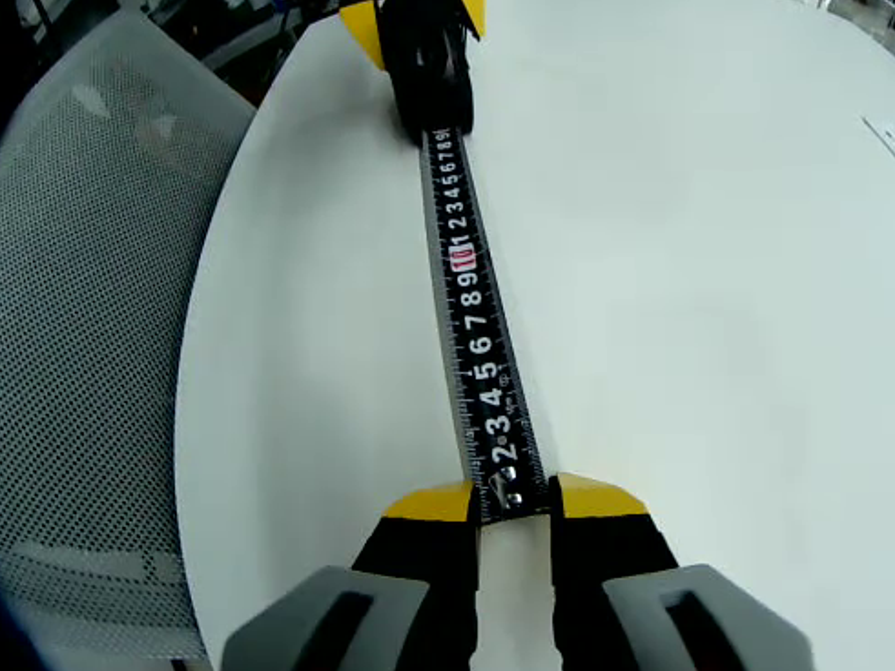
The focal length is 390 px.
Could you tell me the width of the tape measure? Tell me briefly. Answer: It measures about 26mm.
